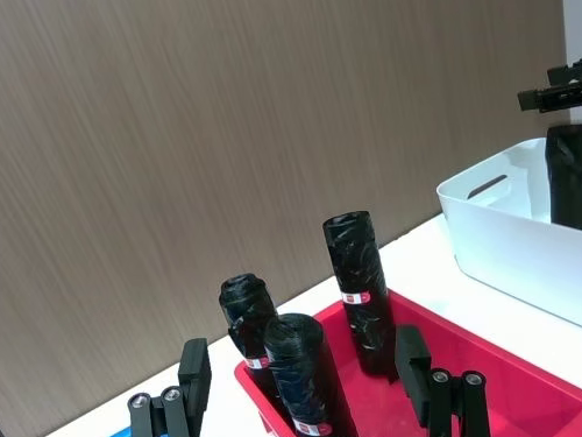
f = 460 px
* **pixel <491, 161> depth (from camera) (centimeters):** 59.2
* **pixel <341, 328> vs pixel <525, 48> closest:** pixel <341, 328>
* **real distance pixel <341, 328> to pixel <165, 294> (centimeters):** 22.3
* **camera proximity pixel <93, 119> vs pixel <165, 294>:** pixel <93, 119>
* **pixel <225, 108> z-depth (centimeters):** 54.6
* **camera range to pixel <176, 361> (centimeters):** 59.3
* **pixel <225, 108> to pixel <491, 161> dist (centimeters):** 34.7
